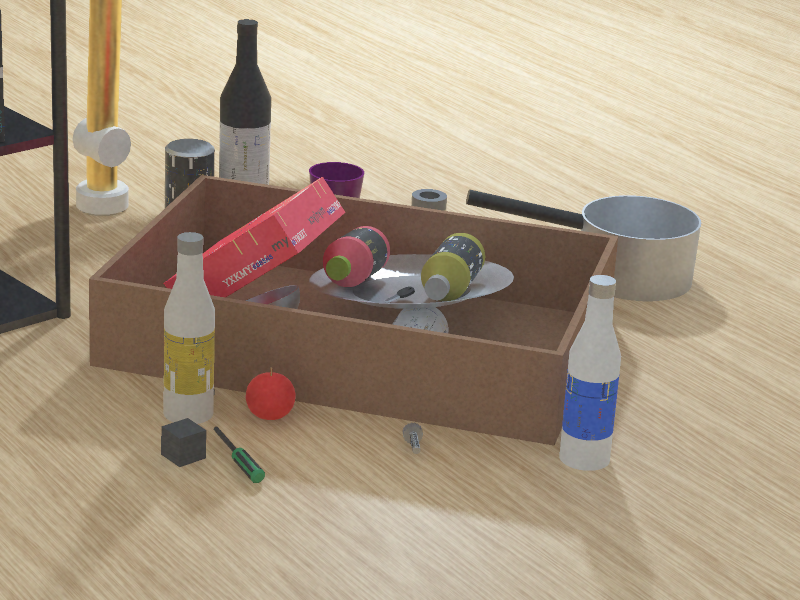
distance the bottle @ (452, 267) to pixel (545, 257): 0.2 metres
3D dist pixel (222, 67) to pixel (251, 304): 1.3 metres
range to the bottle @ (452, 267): 2.5 metres
